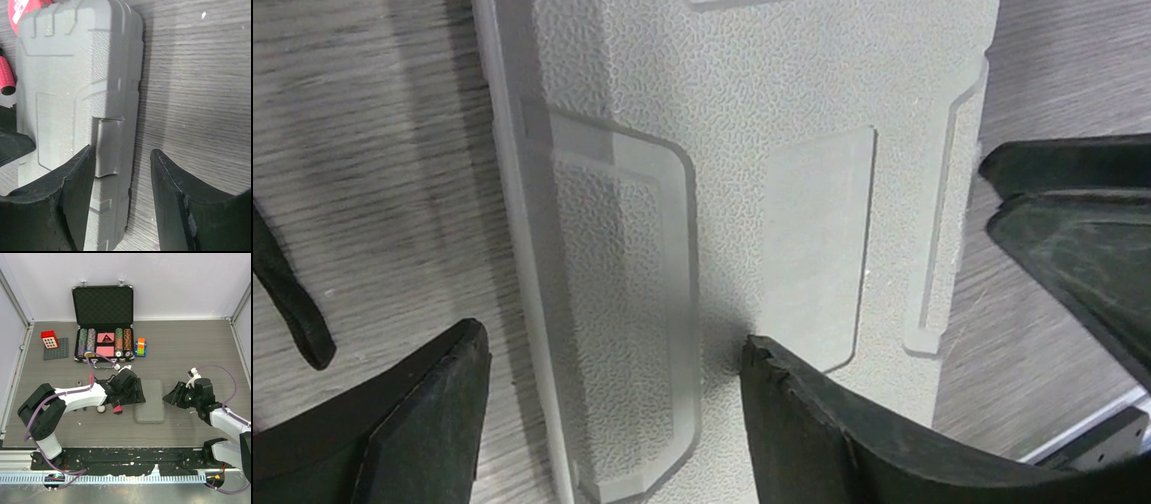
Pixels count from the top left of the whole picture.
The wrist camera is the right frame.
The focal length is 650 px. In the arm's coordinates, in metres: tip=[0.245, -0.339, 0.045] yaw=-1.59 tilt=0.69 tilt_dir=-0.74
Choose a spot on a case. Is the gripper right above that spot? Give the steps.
Case: at (740, 130)
Spot straight below the gripper: (611, 346)
Error right in the picture ≈ 0.020 m
Error up in the picture ≈ 0.050 m
Picture right, in the arm's axes = (cos(yaw), sin(yaw)) = (cos(-1.59), sin(-1.59)) = (-0.019, -1.000)
Picture up, in the arm's axes = (-sin(yaw), cos(yaw)) = (1.000, -0.019)
Move = error right × picture right + error up × picture up = 0.020 × (-0.019, -1.000) + 0.050 × (1.000, -0.019) = (0.050, -0.021) m
New position = tip + move = (0.245, -0.339) + (0.050, -0.021) = (0.295, -0.360) m
Distance to move = √(0.050² + (-0.021)²) = 0.054 m
Lined up (within 0.02 m)? 0.054 ≥ 0.02, so no
